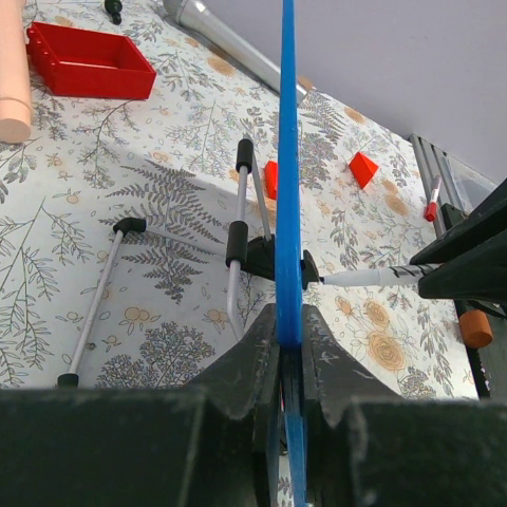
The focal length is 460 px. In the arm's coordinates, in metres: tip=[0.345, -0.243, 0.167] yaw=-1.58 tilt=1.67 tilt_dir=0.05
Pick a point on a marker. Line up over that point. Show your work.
Marker: pixel (398, 275)
Spot straight below the gripper: (158, 480)
Gap right in the picture ~ 0.073 m
Gap up in the picture ~ 0.072 m
Picture right, in the arm's axes = (cos(yaw), sin(yaw)) = (cos(-1.58), sin(-1.58)) = (-0.009, -1.000)
Picture up, in the arm's axes = (-sin(yaw), cos(yaw)) = (1.000, -0.009)
Move = gap right * picture right + gap up * picture up = 0.073 * (-0.009, -1.000) + 0.072 * (1.000, -0.009) = (0.071, -0.074) m
Goal = tip + move = (0.345, -0.243) + (0.071, -0.074) = (0.416, -0.317) m
Length of the move = sqrt(0.071**2 + (-0.074)**2) = 0.103 m
Lined up before moving (within 0.02 m)? 0.103 >= 0.02, so no
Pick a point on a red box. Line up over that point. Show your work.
Red box: pixel (78, 71)
Spot straight below the gripper: (158, 480)
Gap right in the picture ~ -0.156 m
Gap up in the picture ~ 0.314 m
Picture right, in the arm's axes = (cos(yaw), sin(yaw)) = (cos(-1.58), sin(-1.58)) = (-0.009, -1.000)
Picture up, in the arm's axes = (-sin(yaw), cos(yaw)) = (1.000, -0.009)
Move = gap right * picture right + gap up * picture up = -0.156 * (-0.009, -1.000) + 0.314 * (1.000, -0.009) = (0.315, 0.153) m
Goal = tip + move = (0.345, -0.243) + (0.315, 0.153) = (0.660, -0.090) m
Length of the move = sqrt(0.315**2 + 0.153**2) = 0.350 m
Lined up before moving (within 0.02 m)? 0.350 >= 0.02, so no
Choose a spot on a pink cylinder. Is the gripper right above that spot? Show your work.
Pink cylinder: pixel (3, 55)
Spot straight below the gripper: (158, 480)
Gap right in the picture ~ -0.203 m
Gap up in the picture ~ 0.277 m
Picture right, in the arm's axes = (cos(yaw), sin(yaw)) = (cos(-1.58), sin(-1.58)) = (-0.009, -1.000)
Picture up, in the arm's axes = (-sin(yaw), cos(yaw)) = (1.000, -0.009)
Move = gap right * picture right + gap up * picture up = -0.203 * (-0.009, -1.000) + 0.277 * (1.000, -0.009) = (0.279, 0.201) m
Goal = tip + move = (0.345, -0.243) + (0.279, 0.201) = (0.624, -0.042) m
Length of the move = sqrt(0.279**2 + 0.201**2) = 0.344 m
Lined up (within 0.02 m)? 0.344 >= 0.02, so no
